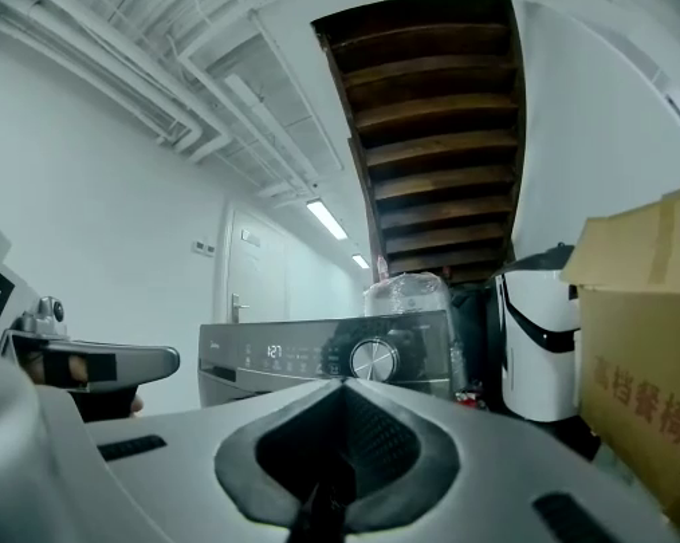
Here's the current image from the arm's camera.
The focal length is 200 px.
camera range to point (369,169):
143.3 cm
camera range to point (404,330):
26.3 cm
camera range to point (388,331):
27.0 cm
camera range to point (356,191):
261.8 cm
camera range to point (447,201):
156.7 cm
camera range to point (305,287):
302.4 cm
